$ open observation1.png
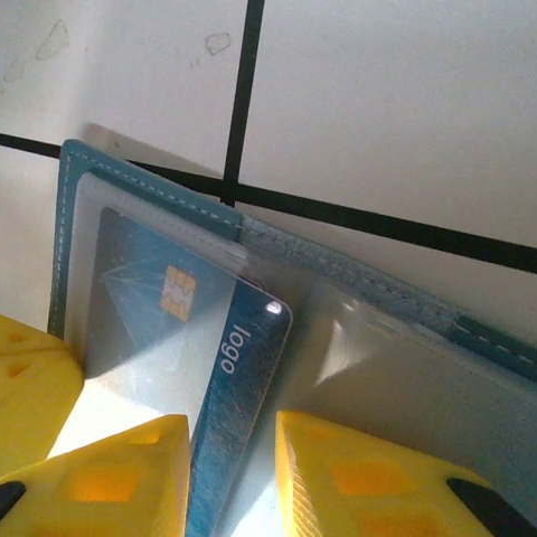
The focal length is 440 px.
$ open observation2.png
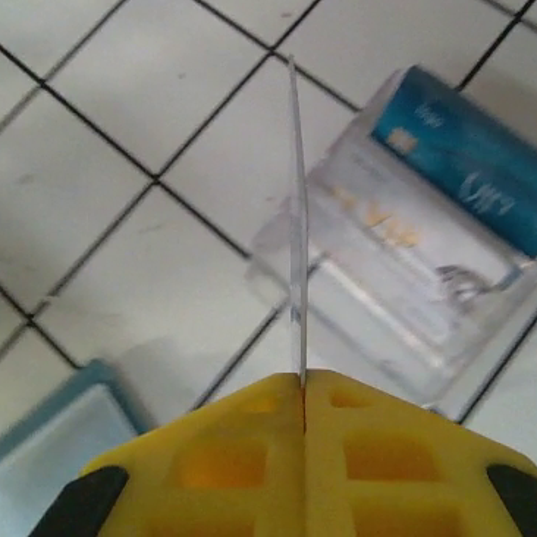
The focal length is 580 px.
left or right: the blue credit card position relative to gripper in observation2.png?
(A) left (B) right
B
